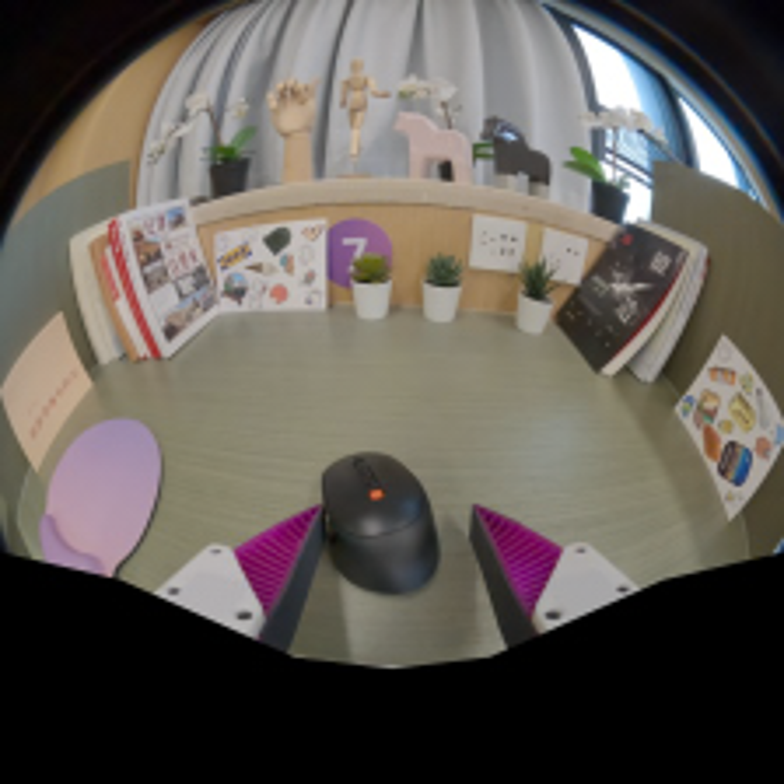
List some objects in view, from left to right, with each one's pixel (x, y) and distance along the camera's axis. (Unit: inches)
- sticker sheet: [260, 267], 17.8 in
- purple round sign: [348, 239], 17.1 in
- small potted succulent: [372, 278], 16.9 in
- pink horse figurine: [428, 141], 15.4 in
- small potted succulent: [442, 281], 16.8 in
- black horse figurine: [512, 155], 15.1 in
- small potted succulent: [537, 278], 15.9 in
- black book: [621, 302], 13.5 in

